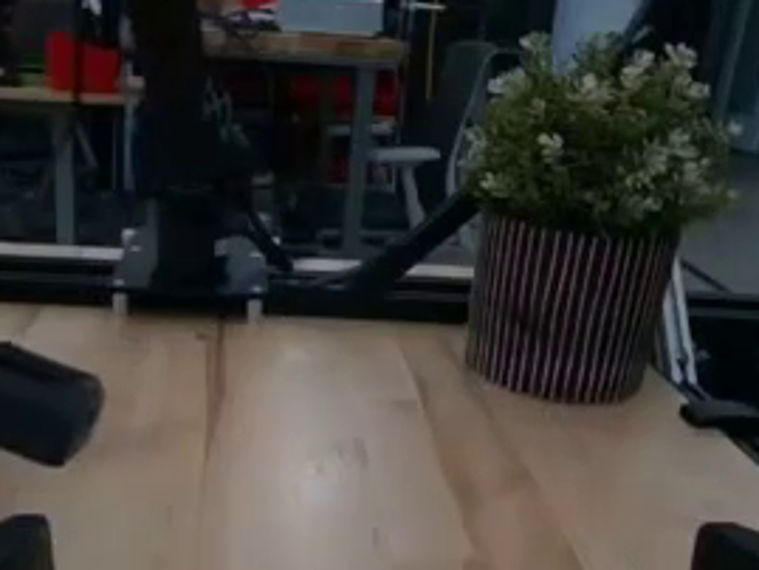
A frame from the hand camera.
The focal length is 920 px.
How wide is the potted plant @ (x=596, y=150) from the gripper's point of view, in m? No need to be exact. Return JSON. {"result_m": 0.13}
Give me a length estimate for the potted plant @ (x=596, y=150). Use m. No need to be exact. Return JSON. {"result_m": 0.23}
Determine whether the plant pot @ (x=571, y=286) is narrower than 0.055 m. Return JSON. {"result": false}
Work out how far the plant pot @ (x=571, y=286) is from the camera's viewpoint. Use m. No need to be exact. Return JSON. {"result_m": 0.58}
